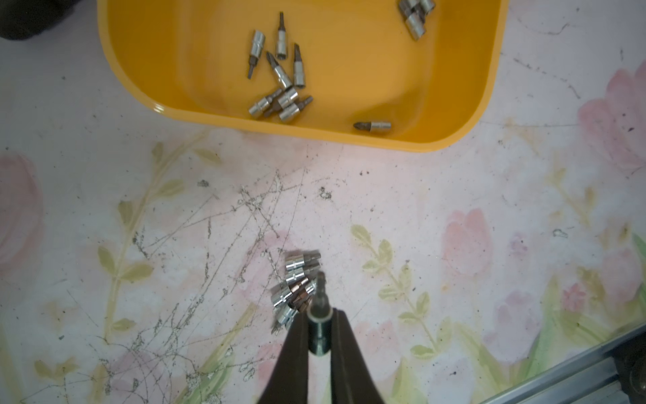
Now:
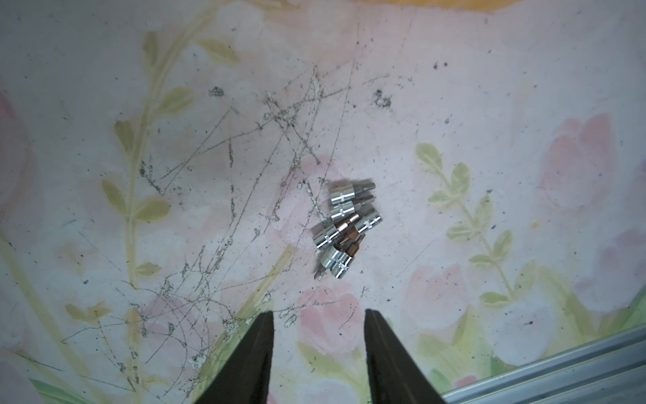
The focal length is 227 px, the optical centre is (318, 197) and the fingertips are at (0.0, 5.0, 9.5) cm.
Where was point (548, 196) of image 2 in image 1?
[451, 266]
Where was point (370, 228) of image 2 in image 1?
[317, 290]
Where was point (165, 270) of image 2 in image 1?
[139, 326]
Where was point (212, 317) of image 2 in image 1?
[177, 372]
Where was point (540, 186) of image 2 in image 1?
[443, 257]
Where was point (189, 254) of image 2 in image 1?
[164, 311]
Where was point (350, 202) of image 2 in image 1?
[301, 269]
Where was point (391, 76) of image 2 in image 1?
[331, 178]
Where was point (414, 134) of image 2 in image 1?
[349, 218]
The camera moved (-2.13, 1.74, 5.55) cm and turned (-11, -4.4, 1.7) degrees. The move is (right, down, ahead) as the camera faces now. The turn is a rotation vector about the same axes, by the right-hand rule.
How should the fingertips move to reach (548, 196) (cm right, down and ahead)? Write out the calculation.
Match in image 1: (451, 266)
Lens distortion: small
With the camera's turn undone = (451, 266) rotated by (11, 4.4, -1.7) degrees = (471, 218)
Shift in x = 471 - 548 = -77 px
Pixels from centre = 471 - 318 = 153 px
Depth = (focal length * move right - pixels from centre * move ahead) / shift = (227 * (-2.13) - 153 * 5.55) / (-77) = (-483.51 - 849.15) / (-77) = -1332.66 / (-77) = 17.3 cm
Right of the camera = (x - centre x) * depth / focal length = (548 - 318) * 17.3 / 227 = 17.5 cm
Down from the camera = (y - centre y) * depth / focal length = (196 - 197) * 17.3 / 227 = -0.1 cm
From the fingertips = (right, down, depth) - fingertips = (17.5, -0.1, 17.3) - (0.0, 5.0, 9.5) = (17.5, -5.1, 7.8) cm
Is that point where the fingertips would close? no
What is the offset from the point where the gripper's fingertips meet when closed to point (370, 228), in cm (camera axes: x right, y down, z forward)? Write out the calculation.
Match in image 1: (317, 290)
Lens distortion: small
With the camera's turn undone = (317, 290) rotated by (11, 4.4, -1.7) degrees = (336, 242)
Shift in x = 336 - 370 = -34 px
Pixels from centre = 336 - 318 = 18 px
Depth = (focal length * move right - pixels from centre * move ahead) / shift = (227 * (-2.13) - 18 * 5.55) / (-34) = (-483.51 - 99.9) / (-34) = -583.41 / (-34) = 17.2 cm
Right of the camera ~ 3.9 cm
Down from the camera ~ 2.2 cm
From the fingertips = (right, down, depth) - fingertips = (3.9, 2.2, 17.2) - (0.0, 5.0, 9.5) = (3.9, -2.8, 7.7) cm
Is that point where the fingertips would close? no
